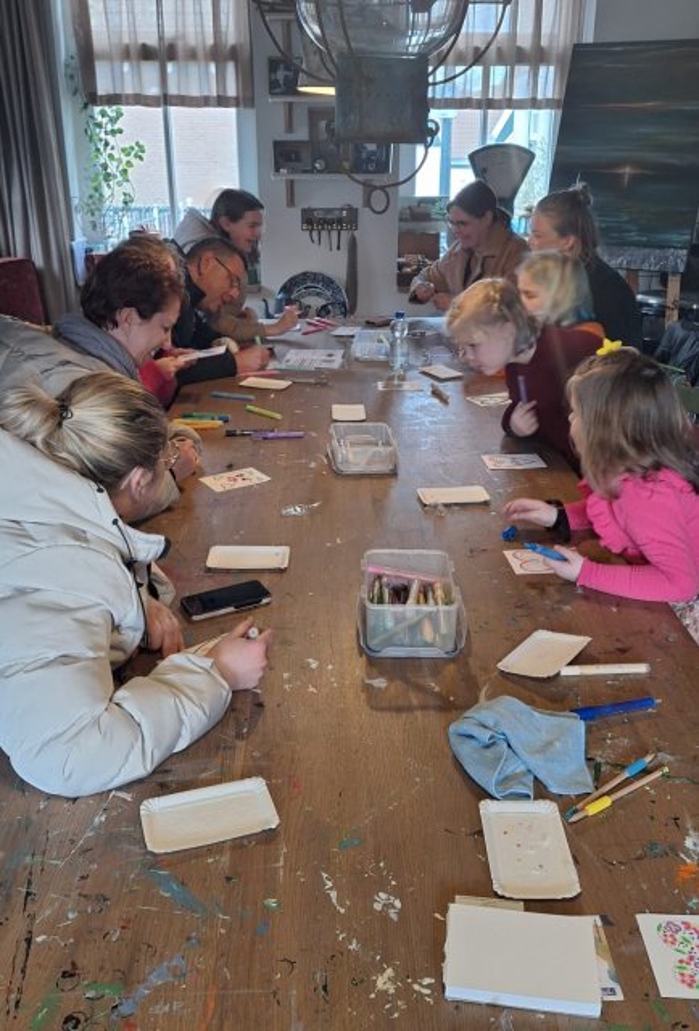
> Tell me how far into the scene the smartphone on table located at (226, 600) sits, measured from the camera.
The image puts the smartphone on table located at (226, 600) at a depth of 2.24 meters.
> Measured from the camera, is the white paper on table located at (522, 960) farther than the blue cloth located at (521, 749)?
No.
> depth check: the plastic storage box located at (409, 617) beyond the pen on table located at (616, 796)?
Yes.
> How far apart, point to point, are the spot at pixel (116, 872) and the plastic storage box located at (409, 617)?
The estimated distance from the plastic storage box located at (409, 617) to the spot at pixel (116, 872) is 0.63 meters.
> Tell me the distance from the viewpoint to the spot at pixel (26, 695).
From the lens, the spot at pixel (26, 695) is about 1.77 meters away.
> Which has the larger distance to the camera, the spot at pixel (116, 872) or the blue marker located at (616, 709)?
Looking at the spot at pixel (116, 872) and the blue marker located at (616, 709), the one further back is the blue marker located at (616, 709).
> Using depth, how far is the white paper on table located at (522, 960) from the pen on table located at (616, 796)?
The segment joining the white paper on table located at (522, 960) and the pen on table located at (616, 796) has a length of 0.30 meters.
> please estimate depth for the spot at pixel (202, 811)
The depth of the spot at pixel (202, 811) is 1.77 meters.
